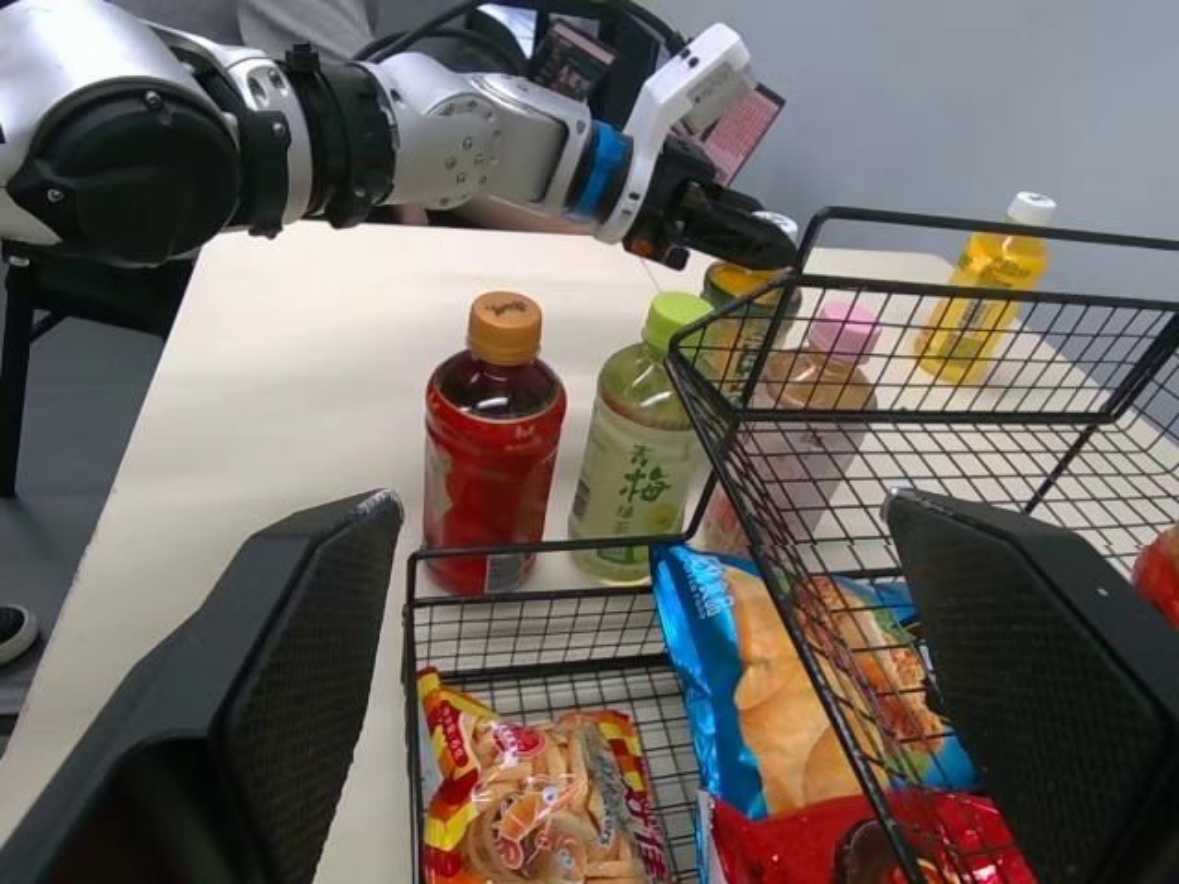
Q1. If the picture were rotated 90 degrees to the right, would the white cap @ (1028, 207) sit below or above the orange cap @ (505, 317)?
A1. Below

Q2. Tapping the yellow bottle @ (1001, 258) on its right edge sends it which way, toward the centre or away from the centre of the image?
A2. Toward the centre

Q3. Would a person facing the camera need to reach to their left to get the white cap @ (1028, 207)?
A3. Yes

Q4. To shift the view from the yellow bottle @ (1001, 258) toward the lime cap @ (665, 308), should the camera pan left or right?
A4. Left

